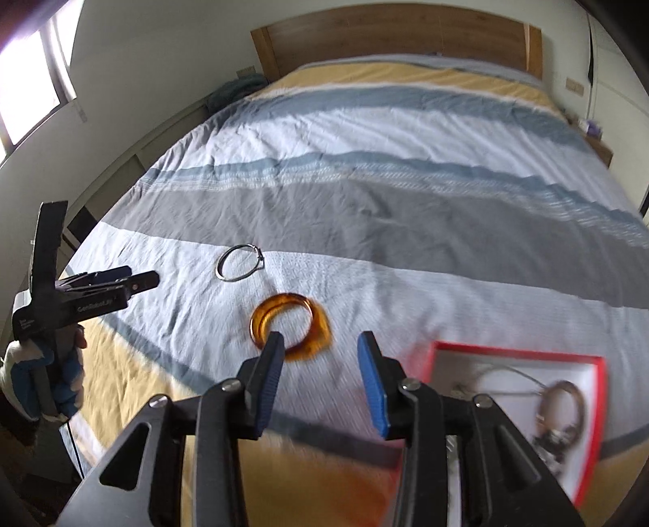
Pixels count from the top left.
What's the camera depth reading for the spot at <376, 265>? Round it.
Roughly 28 centimetres from the viewpoint.

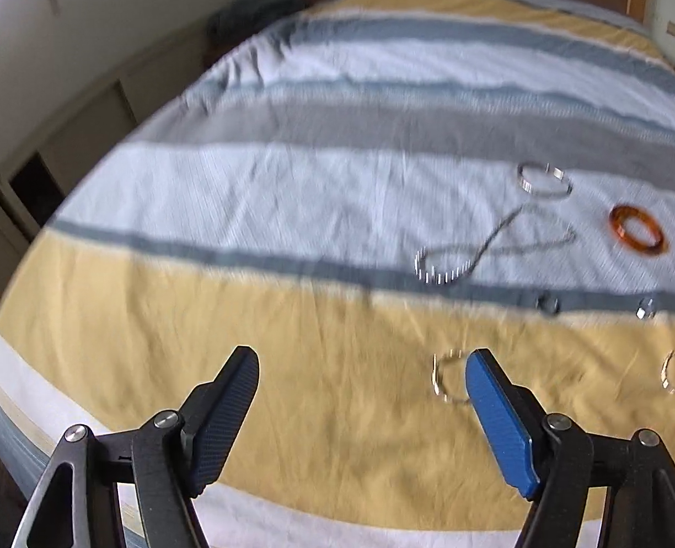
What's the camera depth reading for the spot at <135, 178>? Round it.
Roughly 42 centimetres from the viewpoint.

